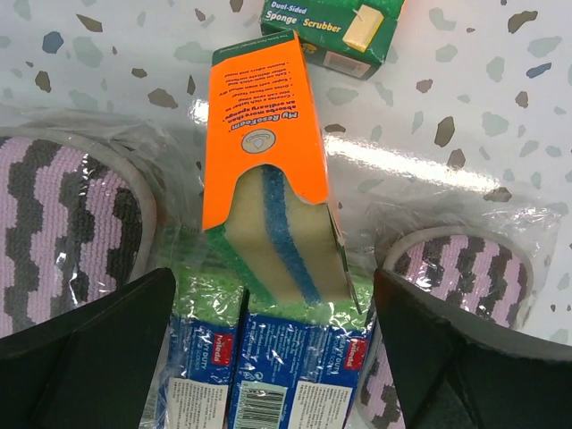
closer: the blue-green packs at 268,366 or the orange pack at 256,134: orange pack
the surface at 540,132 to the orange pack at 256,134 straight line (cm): 21
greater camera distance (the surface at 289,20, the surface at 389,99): surface at 389,99
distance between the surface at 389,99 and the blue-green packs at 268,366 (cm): 19
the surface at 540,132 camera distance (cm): 24
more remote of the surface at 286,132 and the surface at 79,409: surface at 286,132
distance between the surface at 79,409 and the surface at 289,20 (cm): 18
